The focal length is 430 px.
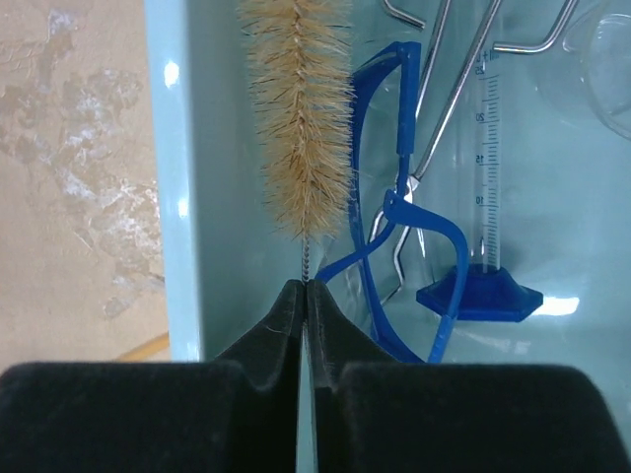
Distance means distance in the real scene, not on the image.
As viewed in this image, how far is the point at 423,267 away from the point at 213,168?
15.4cm

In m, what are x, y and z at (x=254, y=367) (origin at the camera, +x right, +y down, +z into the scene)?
(-0.011, 0.023, 0.075)

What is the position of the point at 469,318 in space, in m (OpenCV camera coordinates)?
(0.070, 0.038, 0.196)

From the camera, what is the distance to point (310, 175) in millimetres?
123

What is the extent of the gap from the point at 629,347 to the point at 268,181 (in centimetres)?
21.6

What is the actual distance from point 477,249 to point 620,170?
0.075 m

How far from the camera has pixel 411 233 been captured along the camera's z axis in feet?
0.749

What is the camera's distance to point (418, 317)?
243mm

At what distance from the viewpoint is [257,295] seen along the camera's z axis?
0.457ft

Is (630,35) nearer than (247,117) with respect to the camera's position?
No

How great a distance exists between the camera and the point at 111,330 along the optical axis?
314 mm

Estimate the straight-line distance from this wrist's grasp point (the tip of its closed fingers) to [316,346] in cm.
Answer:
6.1

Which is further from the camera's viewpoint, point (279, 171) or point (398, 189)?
point (398, 189)

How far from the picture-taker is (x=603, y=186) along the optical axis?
0.207 metres

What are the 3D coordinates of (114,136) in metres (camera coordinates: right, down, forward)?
(-0.127, -0.063, 0.269)

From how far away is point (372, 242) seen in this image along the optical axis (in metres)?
0.221

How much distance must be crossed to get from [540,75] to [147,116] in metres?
0.216

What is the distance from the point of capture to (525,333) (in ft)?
0.776

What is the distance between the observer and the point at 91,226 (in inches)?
11.50

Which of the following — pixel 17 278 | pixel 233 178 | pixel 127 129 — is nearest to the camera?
pixel 233 178

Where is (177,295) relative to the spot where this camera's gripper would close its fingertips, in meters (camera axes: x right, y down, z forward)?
(-0.032, -0.002, -0.039)

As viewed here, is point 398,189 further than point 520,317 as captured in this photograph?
Yes

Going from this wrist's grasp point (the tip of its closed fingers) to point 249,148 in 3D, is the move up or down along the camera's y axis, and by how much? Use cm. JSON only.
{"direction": "up", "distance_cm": 4.3}

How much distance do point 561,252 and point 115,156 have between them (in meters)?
0.266

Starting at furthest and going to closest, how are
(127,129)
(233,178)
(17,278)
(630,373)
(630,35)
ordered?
(17,278) > (127,129) > (630,373) > (630,35) > (233,178)

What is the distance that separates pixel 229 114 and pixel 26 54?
0.790 feet

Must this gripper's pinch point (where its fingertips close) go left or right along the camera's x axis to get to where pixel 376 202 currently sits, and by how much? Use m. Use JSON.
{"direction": "right", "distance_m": 0.036}
